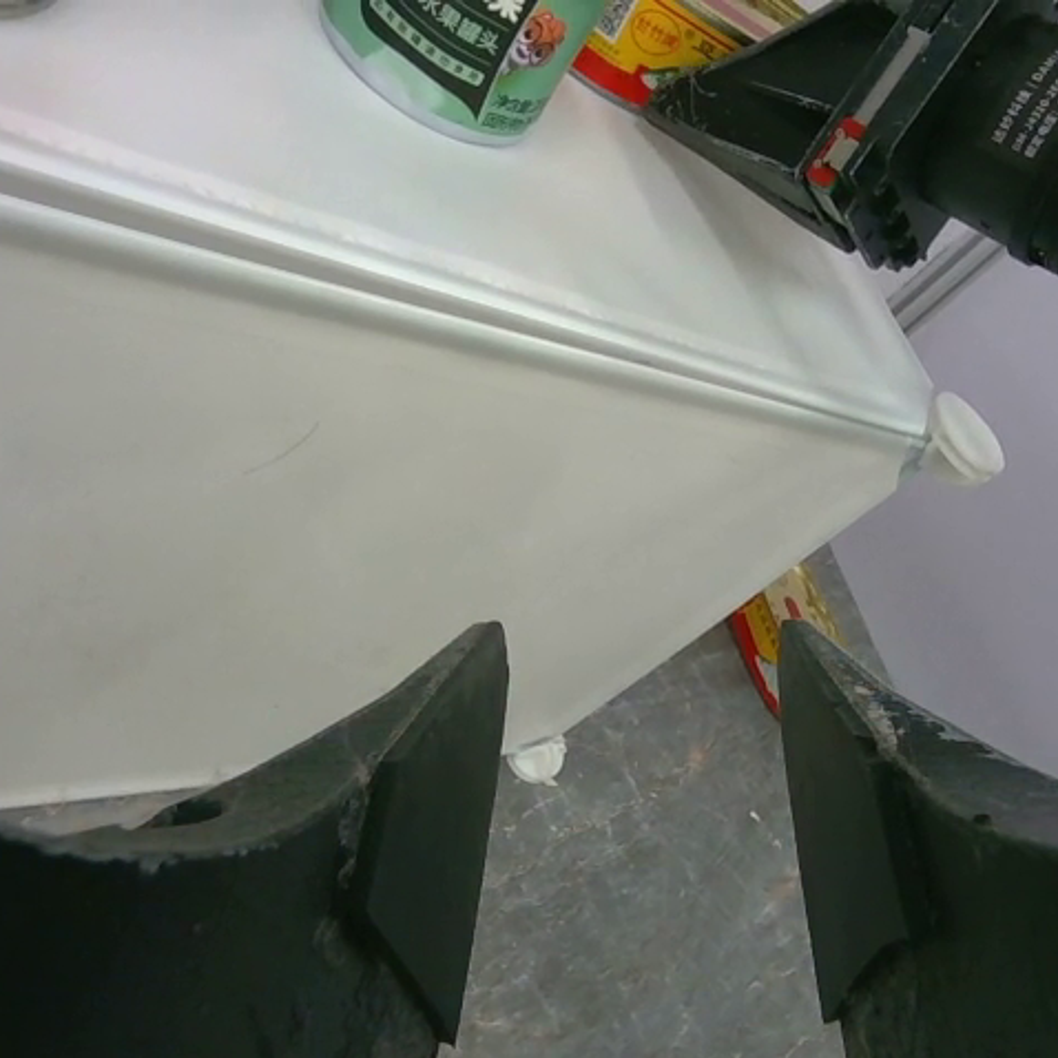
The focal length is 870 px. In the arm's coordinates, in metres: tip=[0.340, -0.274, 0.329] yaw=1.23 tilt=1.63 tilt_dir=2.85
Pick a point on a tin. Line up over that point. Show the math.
Tin: pixel (474, 67)
Going straight down, the gripper lands at: (628, 650)
Gap right in the image ≈ -0.060 m
Gap up in the image ≈ 0.146 m
Image right, in the arm's axes = (cos(yaw), sin(yaw)) = (cos(1.23), sin(1.23)) = (0.334, 0.942)
Image up, in the arm's axes = (-sin(yaw), cos(yaw)) = (-0.942, 0.334)
Move = gap right × image right + gap up × image up = -0.060 × (0.334, 0.942) + 0.146 × (-0.942, 0.334) = (-0.158, -0.008) m
Target = tip + move = (0.340, -0.274) + (-0.158, -0.008) = (0.182, -0.282) m
Length of the move = √((-0.158)² + (-0.008)²) = 0.158 m
Lined up already (within 0.02 m)? 0.158 ≥ 0.02, so no
